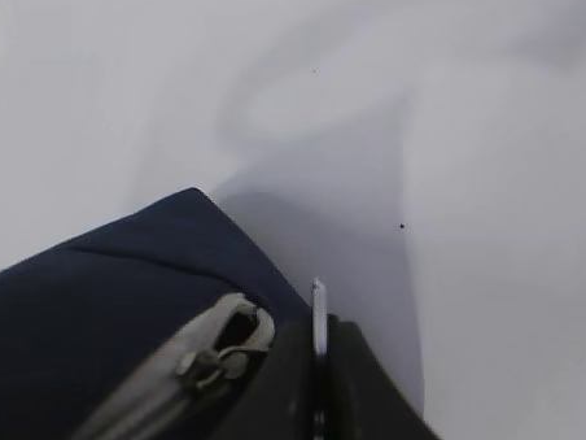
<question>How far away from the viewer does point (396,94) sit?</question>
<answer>Roughly 248 mm from the viewpoint.</answer>
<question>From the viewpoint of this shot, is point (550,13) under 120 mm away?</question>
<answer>No</answer>
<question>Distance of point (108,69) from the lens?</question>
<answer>Looks like 304 mm.</answer>
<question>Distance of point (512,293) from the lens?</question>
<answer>Point (512,293) sits about 228 mm away.</answer>
